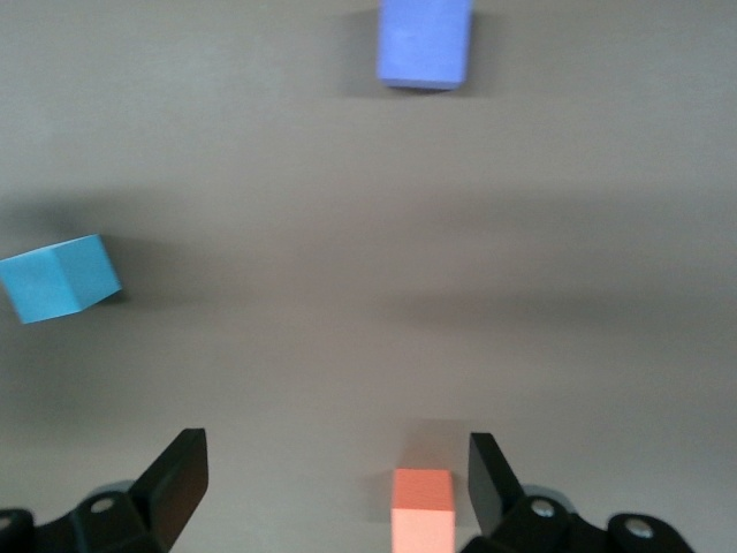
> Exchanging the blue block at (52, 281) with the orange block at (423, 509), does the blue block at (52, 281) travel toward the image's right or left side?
right
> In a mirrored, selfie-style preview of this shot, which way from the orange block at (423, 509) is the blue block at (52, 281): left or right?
right
